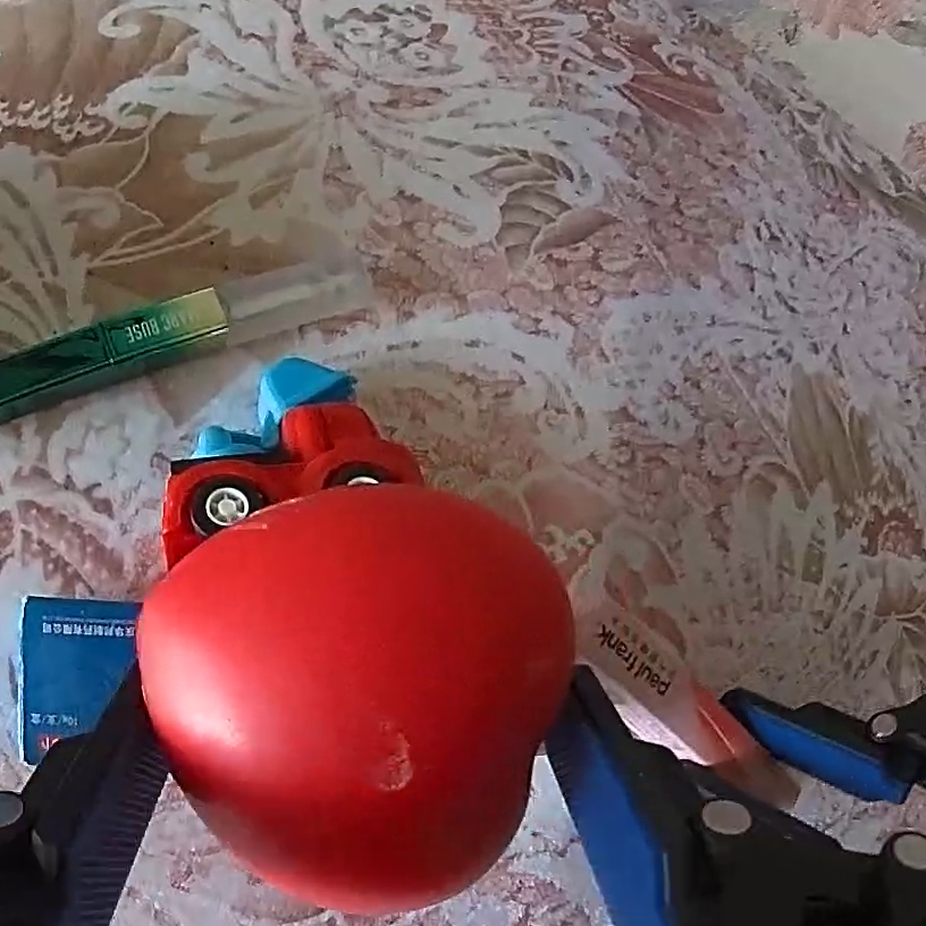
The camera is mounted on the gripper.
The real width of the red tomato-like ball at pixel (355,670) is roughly 5.9 cm.
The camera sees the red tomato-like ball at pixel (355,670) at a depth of 8.4 cm.
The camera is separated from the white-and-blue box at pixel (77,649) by 11.9 cm.
